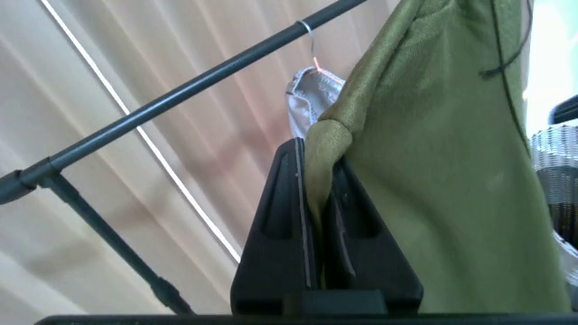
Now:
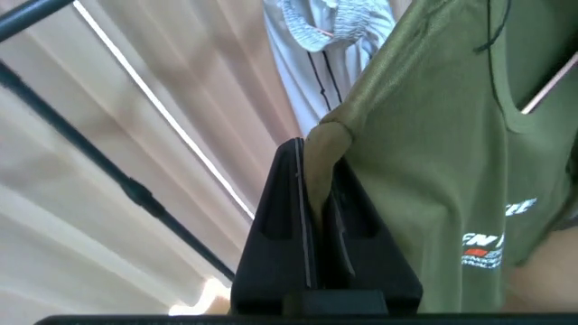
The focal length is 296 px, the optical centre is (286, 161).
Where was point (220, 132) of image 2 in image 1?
[243, 217]
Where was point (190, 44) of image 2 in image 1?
[220, 141]
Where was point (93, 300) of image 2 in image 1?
out of view
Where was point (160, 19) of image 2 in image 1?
[196, 121]
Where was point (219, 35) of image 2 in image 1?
[246, 132]
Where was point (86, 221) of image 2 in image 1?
[103, 308]
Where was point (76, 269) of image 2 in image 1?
out of view
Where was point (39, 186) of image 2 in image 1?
[65, 273]
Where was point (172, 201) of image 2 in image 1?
[191, 286]
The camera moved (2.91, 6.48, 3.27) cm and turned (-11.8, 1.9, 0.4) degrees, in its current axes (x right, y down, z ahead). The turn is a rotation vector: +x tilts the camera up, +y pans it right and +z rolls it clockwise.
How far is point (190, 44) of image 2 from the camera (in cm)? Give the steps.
Same point in image 1: (220, 141)
Lens distortion: small
Without the rotation = (220, 141) rotated by (11.8, -1.9, -0.4) degrees = (207, 78)
Parallax in y = 78 - 44 = 34 px
Pixels from centre = 78 - 161 = -83 px
Depth = (focal length * move down - pixels from centre * move ahead) / parallax = (296 * 6.48 - (-83) * 3.27) / 34 = (1918.08 - (-271.41)) / 34 = 2189.49 / 34 = 64.4 cm
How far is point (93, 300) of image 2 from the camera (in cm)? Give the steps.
Same point in image 1: out of view, so can't triangulate
Depth: about 91.4 cm
